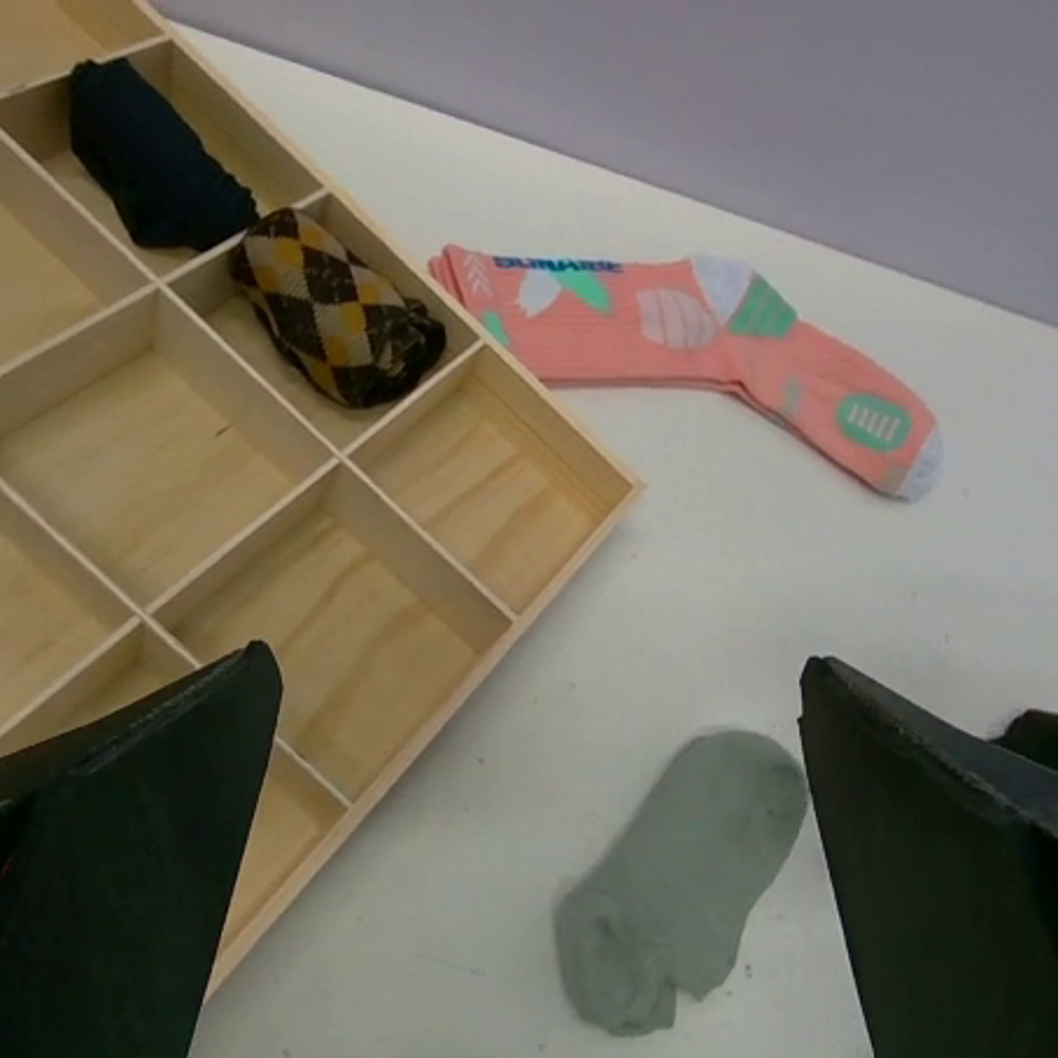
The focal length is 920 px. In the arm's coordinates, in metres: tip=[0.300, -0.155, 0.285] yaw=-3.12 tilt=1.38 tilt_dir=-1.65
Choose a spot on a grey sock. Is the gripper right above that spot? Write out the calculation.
Grey sock: pixel (651, 926)
Spot straight below the gripper: (249, 877)
Gap right in the image ~ 0.188 m
Gap up in the image ~ -0.009 m
Image right, in the arm's axes = (cos(yaw), sin(yaw)) = (cos(-3.12), sin(-3.12)) = (-1.000, -0.022)
Image up, in the arm's axes = (-sin(yaw), cos(yaw)) = (0.022, -1.000)
Move = gap right * image right + gap up * image up = 0.188 * (-1.000, -0.022) + (-0.009) * (0.022, -1.000) = (-0.188, 0.005) m
Target = tip + move = (0.300, -0.155) + (-0.188, 0.005) = (0.112, -0.150) m
Distance to move = sqrt((-0.188)**2 + 0.005**2) = 0.188 m
Lined up (within 0.02 m)? 0.188 >= 0.02, so no
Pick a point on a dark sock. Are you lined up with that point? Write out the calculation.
Dark sock: pixel (173, 196)
Spot straight below the gripper: (249, 877)
Gap right in the image ~ -0.093 m
Gap up in the image ~ 0.297 m
Image right, in the arm's axes = (cos(yaw), sin(yaw)) = (cos(-3.12), sin(-3.12)) = (-1.000, -0.022)
Image up, in the arm's axes = (-sin(yaw), cos(yaw)) = (0.022, -1.000)
Move = gap right * image right + gap up * image up = -0.093 * (-1.000, -0.022) + 0.297 * (0.022, -1.000) = (0.100, -0.295) m
Target = tip + move = (0.300, -0.155) + (0.100, -0.295) = (0.400, -0.450) m
Distance to move = sqrt(0.100**2 + (-0.295)**2) = 0.311 m
Lined up (within 0.02 m)? 0.311 >= 0.02, so no
